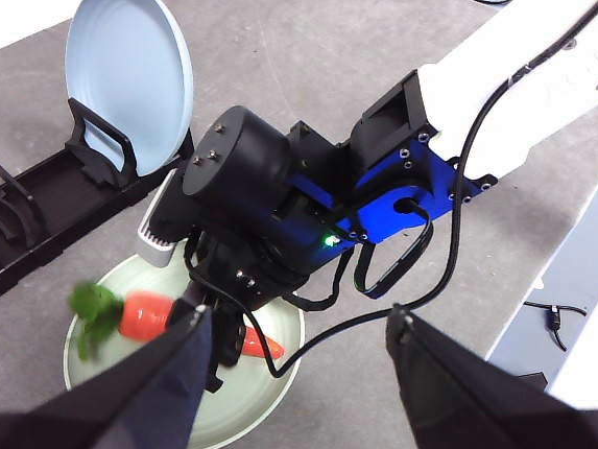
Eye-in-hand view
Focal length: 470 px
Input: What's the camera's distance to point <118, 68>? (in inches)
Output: around 20.6 inches
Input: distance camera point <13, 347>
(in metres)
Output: around 0.426 metres
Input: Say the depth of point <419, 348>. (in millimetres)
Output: around 107 millimetres
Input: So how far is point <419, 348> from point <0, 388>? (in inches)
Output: around 16.6 inches
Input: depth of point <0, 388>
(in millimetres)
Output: around 403 millimetres
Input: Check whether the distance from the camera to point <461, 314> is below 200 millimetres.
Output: no
